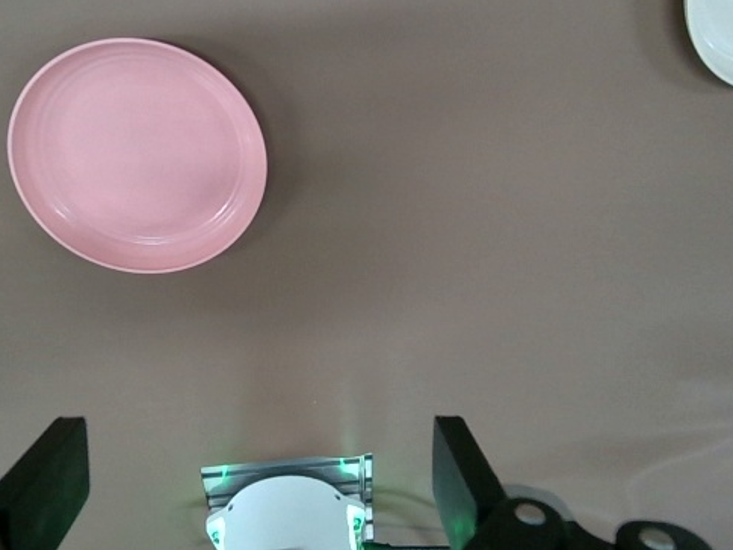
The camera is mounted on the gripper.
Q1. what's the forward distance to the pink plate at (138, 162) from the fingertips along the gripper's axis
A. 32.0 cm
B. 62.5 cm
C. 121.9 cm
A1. A

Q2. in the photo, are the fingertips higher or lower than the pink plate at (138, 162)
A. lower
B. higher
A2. A

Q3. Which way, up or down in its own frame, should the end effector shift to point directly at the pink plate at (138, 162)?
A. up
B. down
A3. A

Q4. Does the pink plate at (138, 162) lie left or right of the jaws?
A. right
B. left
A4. B

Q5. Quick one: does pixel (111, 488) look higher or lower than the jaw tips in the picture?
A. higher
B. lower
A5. B

